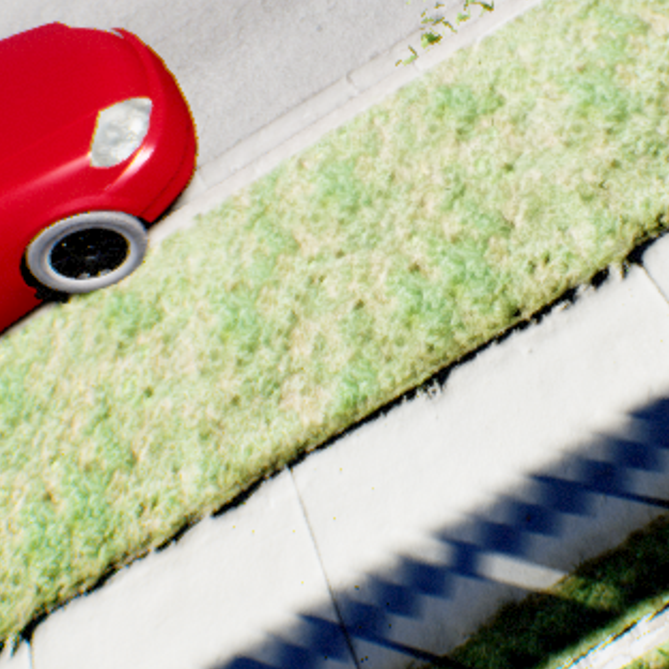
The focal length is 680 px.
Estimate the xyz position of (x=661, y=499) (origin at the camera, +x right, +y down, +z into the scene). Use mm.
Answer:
(1537, 758, 3170)

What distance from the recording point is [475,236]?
3.98 m

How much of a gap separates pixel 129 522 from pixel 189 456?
49 cm

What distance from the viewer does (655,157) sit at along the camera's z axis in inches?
141

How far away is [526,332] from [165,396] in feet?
7.62

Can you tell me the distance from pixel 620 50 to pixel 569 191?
104cm

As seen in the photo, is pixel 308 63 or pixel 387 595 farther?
pixel 308 63

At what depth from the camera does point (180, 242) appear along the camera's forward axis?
5042 millimetres

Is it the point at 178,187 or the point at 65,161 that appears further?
the point at 178,187

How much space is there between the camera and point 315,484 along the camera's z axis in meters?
4.04

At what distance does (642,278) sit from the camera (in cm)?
345

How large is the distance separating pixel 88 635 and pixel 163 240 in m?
2.39

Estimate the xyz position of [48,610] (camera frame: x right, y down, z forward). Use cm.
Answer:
(-155, 148, 461)

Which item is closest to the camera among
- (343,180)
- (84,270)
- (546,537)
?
(546,537)

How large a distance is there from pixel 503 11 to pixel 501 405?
2715 mm

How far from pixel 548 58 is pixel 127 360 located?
3.41 metres

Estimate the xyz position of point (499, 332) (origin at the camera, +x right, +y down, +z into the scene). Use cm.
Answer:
(93, -2, 376)

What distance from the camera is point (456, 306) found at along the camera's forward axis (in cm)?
392

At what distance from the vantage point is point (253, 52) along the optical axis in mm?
5505

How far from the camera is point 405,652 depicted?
11.7ft

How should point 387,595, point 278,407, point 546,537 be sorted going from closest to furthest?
1. point 546,537
2. point 387,595
3. point 278,407

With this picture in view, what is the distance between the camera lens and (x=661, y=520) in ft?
10.3

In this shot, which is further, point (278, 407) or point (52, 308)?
point (52, 308)
